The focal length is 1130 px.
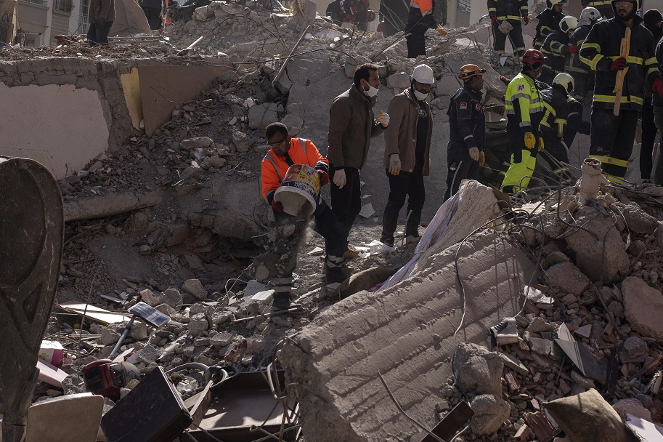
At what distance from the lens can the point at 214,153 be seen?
12866 millimetres

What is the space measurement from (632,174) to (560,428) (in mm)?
8425

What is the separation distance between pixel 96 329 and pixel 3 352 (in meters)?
4.64

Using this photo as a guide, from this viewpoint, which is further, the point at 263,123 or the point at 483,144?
the point at 263,123

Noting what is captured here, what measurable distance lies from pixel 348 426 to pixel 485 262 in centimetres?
163

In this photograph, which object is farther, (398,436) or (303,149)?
(303,149)

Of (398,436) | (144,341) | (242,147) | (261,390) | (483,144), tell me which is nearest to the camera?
(398,436)

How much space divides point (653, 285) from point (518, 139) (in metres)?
3.23

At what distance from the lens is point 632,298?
6.61 meters

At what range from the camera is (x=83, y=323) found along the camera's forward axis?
9519 millimetres

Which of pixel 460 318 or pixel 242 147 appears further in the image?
pixel 242 147

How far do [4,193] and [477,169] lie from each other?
641cm

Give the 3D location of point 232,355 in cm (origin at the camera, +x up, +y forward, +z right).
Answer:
(-95, 826, -70)

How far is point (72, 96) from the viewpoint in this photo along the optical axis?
490 inches

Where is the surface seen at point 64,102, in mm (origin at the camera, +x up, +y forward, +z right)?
(1280, 12361, -2839)

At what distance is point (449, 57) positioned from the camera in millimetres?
15614

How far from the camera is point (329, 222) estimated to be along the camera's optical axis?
31.0ft

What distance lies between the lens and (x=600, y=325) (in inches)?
260

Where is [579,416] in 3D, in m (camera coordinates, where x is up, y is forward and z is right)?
(-0.96, 5.55, 1.21)

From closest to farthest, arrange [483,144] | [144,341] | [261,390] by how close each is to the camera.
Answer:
[261,390]
[144,341]
[483,144]

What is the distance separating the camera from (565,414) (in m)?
5.59

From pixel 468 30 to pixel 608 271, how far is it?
14004mm

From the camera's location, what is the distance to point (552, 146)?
10.7m
